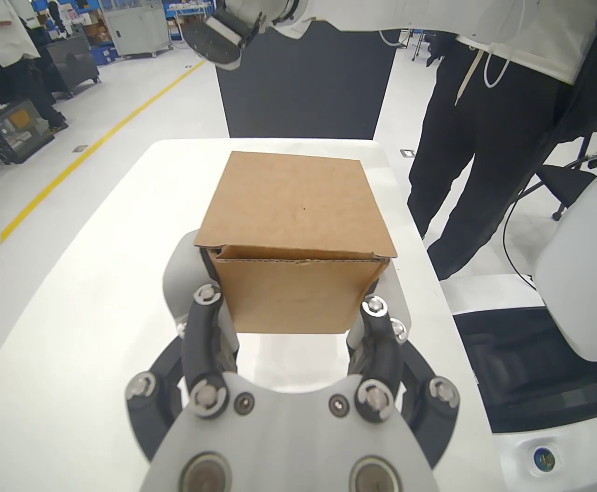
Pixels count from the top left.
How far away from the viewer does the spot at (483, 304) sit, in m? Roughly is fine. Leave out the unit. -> 0.63
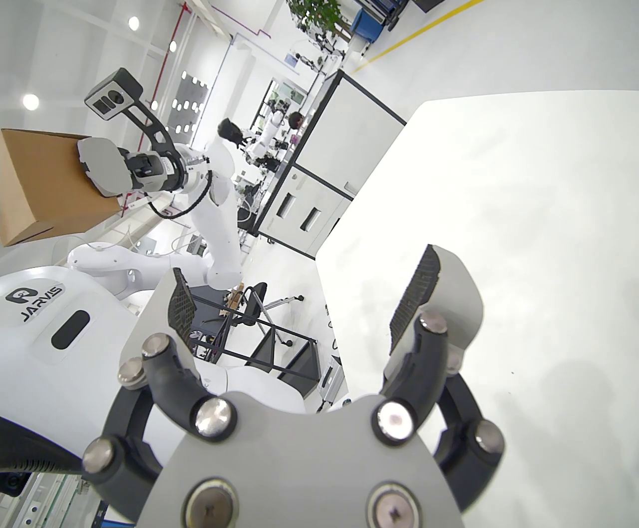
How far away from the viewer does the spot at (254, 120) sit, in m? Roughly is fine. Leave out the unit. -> 6.18
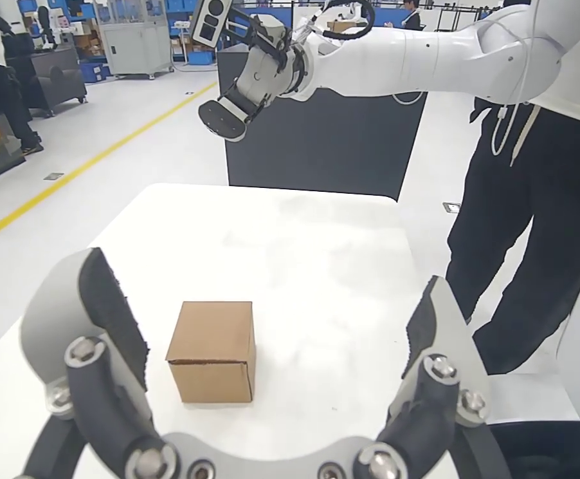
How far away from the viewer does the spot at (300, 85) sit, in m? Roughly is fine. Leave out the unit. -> 0.45
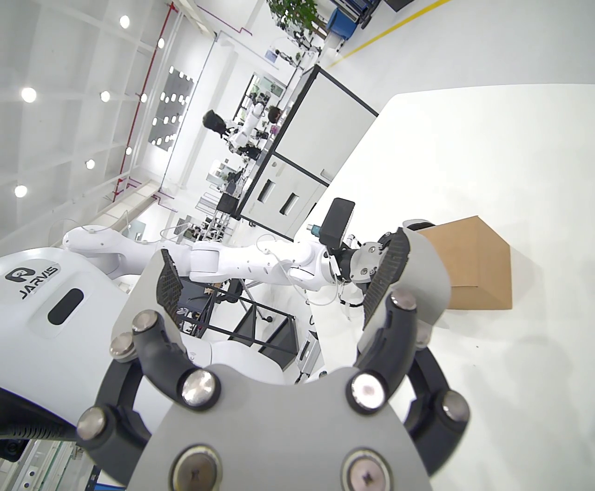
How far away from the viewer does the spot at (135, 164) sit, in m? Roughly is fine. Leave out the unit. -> 5.99
